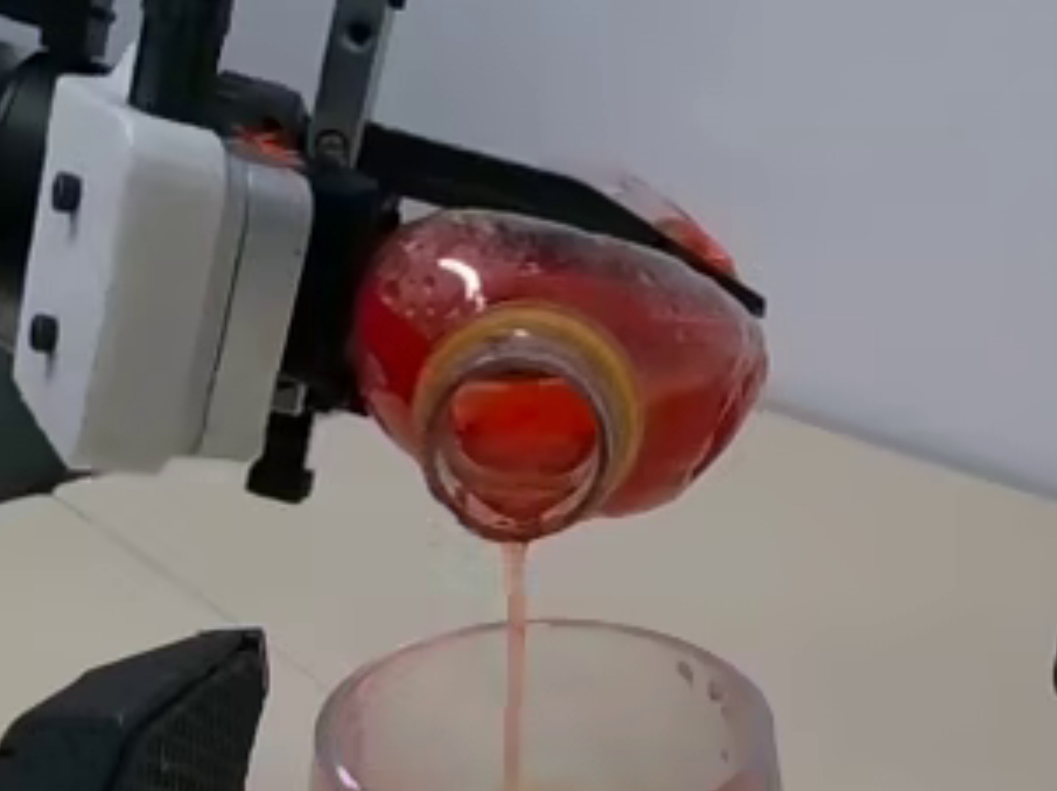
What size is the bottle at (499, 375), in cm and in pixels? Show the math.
Real size: about 5.8 cm
Edges: (355, 339), (731, 433)
Size in pixels = sqrt((731 - 355)^2 + (433 - 339)^2) = 388 px
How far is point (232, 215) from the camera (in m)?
0.199
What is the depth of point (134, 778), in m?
0.072
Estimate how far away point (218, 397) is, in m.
0.213
